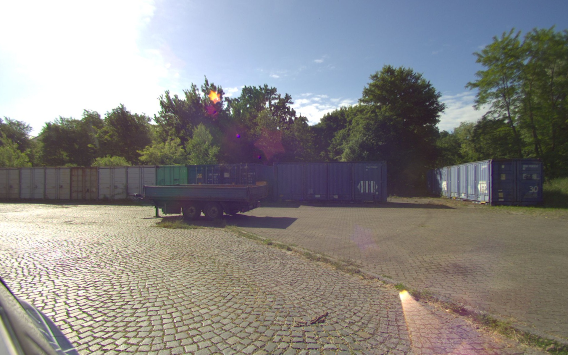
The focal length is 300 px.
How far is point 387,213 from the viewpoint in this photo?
13128 millimetres

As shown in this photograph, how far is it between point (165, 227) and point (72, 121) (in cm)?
4852

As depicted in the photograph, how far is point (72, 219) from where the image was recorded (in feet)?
41.6

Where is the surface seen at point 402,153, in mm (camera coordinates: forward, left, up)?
(30000, -12502, 2230)

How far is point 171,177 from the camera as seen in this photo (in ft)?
67.3

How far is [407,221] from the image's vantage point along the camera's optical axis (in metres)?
10.6

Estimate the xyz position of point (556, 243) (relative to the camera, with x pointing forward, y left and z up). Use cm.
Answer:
(676, -633, -148)

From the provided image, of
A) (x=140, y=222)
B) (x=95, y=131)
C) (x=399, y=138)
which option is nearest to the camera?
(x=140, y=222)

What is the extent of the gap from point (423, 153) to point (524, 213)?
21.0 m

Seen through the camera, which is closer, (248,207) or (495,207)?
(248,207)

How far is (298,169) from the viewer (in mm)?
19155

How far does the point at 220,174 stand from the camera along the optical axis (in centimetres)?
1972

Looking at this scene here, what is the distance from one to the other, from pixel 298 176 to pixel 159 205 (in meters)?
9.11

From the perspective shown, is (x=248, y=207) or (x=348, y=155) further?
(x=348, y=155)

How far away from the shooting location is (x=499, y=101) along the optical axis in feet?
99.3

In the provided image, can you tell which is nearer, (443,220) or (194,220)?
(443,220)

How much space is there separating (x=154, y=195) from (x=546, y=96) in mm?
38790

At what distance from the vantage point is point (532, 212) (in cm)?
1238

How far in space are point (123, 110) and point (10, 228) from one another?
126ft

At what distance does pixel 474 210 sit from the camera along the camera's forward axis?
1364cm

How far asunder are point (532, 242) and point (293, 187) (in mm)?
13285

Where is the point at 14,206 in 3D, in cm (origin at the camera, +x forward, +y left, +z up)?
(1847, 1658, -186)

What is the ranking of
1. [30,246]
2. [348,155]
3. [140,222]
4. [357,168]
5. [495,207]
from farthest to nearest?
1. [348,155]
2. [357,168]
3. [495,207]
4. [140,222]
5. [30,246]
